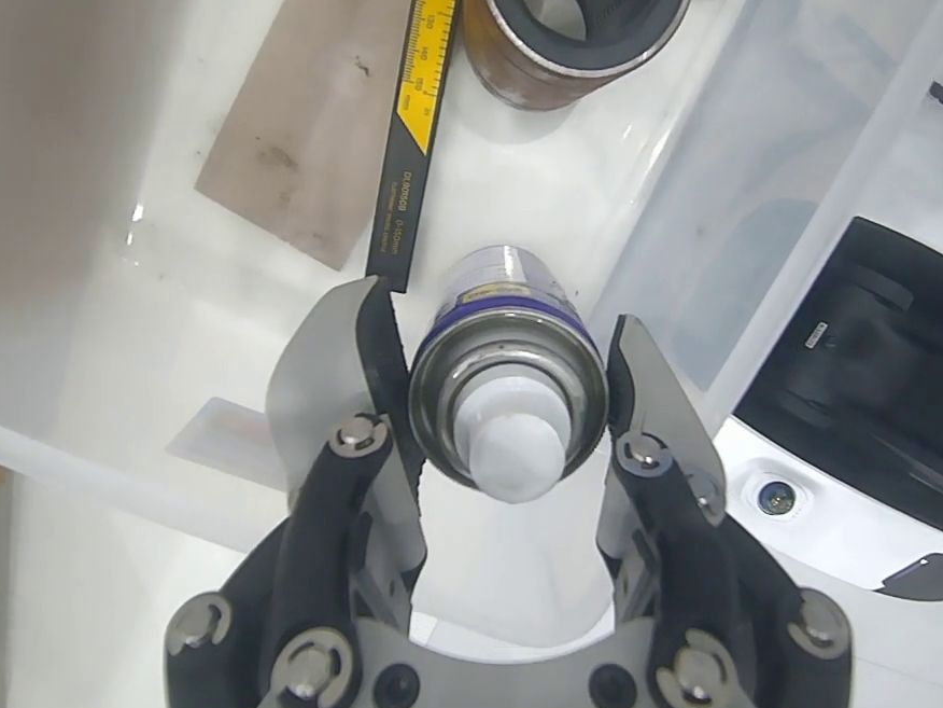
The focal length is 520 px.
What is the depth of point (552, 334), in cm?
11.2
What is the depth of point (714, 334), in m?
0.127
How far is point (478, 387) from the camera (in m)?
0.106
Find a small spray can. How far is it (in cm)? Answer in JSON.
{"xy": [510, 390], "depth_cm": 10.3}
